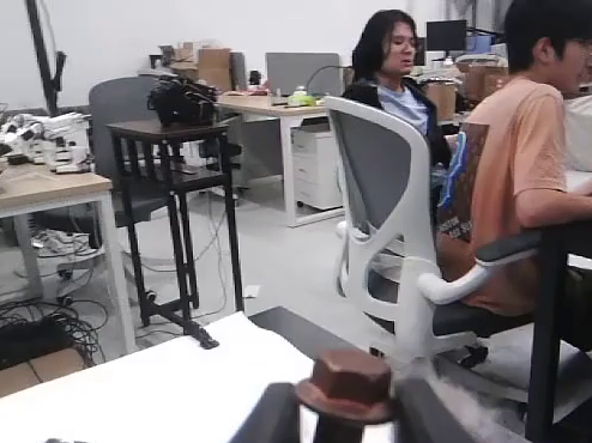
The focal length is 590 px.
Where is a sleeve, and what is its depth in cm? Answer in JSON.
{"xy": [541, 134], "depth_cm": 135.7}
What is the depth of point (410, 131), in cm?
133.3
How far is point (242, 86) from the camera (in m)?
4.554
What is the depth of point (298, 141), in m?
3.791
